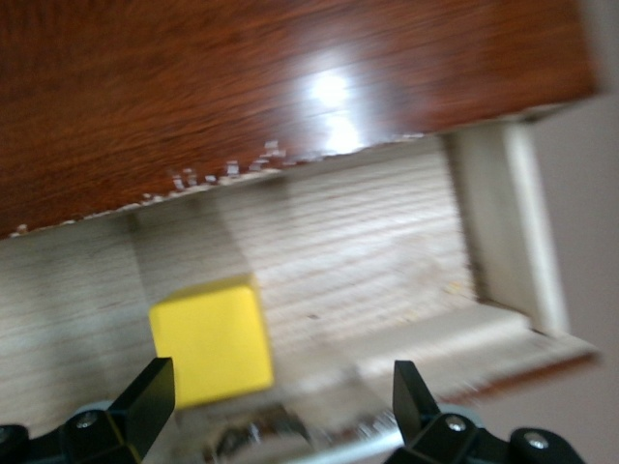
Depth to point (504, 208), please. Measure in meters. 0.206m
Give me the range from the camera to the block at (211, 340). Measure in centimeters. 16.2cm
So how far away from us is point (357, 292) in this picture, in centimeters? 23.1cm
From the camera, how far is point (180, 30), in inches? 5.2in
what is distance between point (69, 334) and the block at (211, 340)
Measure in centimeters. 10.8cm
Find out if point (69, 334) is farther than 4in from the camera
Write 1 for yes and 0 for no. 1
